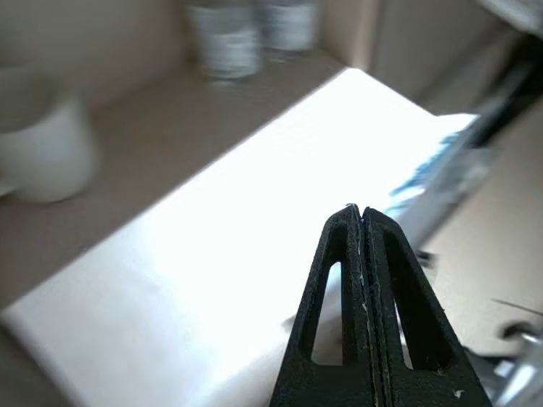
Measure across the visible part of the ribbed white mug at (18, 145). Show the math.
Physical size ≈ 12.5 cm
Endpoints: (18, 67), (18, 198)
Apparent size = 198 − 67 = 131 px
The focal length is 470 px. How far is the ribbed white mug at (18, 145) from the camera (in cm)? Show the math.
Depth = focal length × physical size / apparent size = 470 × 12.5 / 131 = 44.8 cm
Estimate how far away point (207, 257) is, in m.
0.437
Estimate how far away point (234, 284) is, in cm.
42.7
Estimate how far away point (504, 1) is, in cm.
29.6
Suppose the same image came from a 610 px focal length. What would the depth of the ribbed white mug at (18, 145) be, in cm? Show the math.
Depth = focal length × physical size / apparent size = 610 × 12.5 / 131 = 58.2 cm
